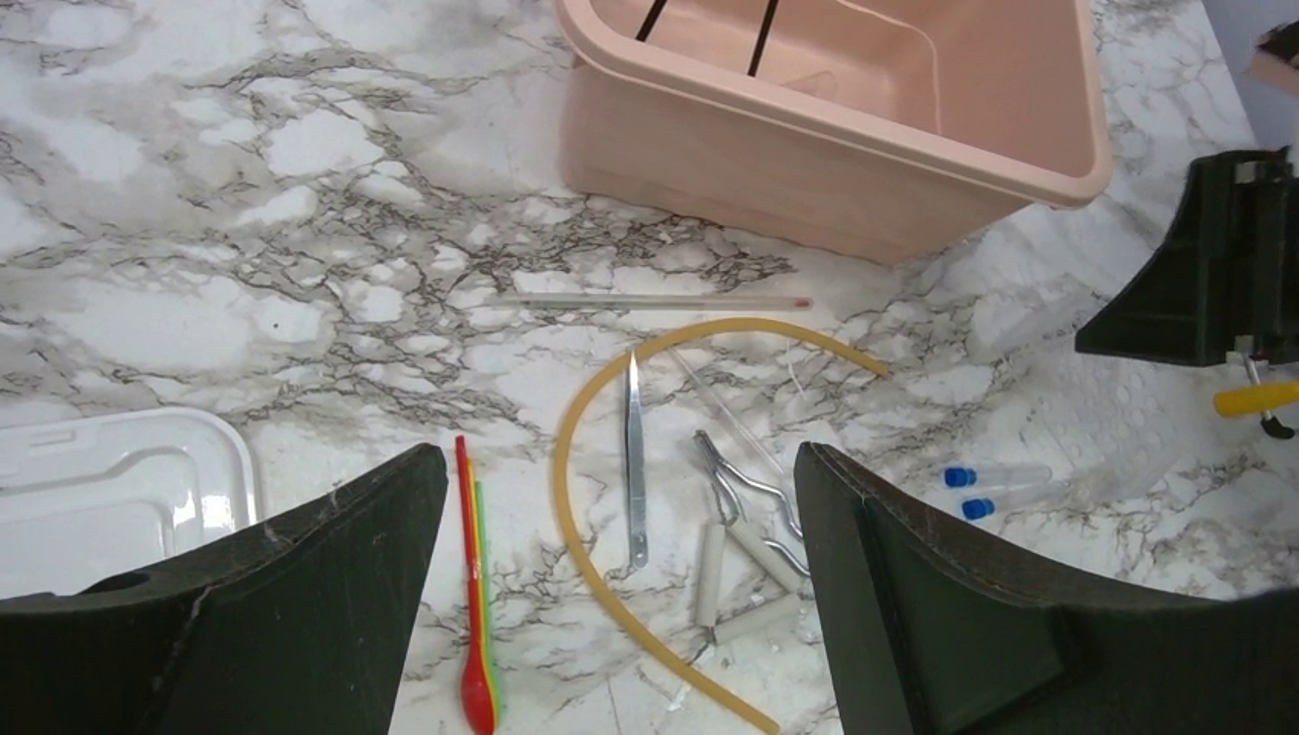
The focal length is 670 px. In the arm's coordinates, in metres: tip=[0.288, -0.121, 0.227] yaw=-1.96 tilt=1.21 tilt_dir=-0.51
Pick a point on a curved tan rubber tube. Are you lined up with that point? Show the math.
Curved tan rubber tube: pixel (728, 325)
Where the gripper would land, going straight down: (516, 535)
Offset right in the picture ≈ 0.120 m
Offset up in the picture ≈ 0.127 m
Picture right, in the arm's axes = (cos(yaw), sin(yaw)) = (cos(-1.96), sin(-1.96)) = (-0.379, -0.925)
Picture up, in the arm's axes = (-sin(yaw), cos(yaw)) = (0.925, -0.379)
Move = offset right · picture right + offset up · picture up = 0.120 · (-0.379, -0.925) + 0.127 · (0.925, -0.379) = (0.072, -0.159) m
Goal = tip + move = (0.288, -0.121) + (0.072, -0.159) = (0.360, -0.280) m
Distance to move = √(0.072² + (-0.159)²) = 0.175 m
Lined up (within 0.02 m)? 0.175 ≥ 0.02, so no
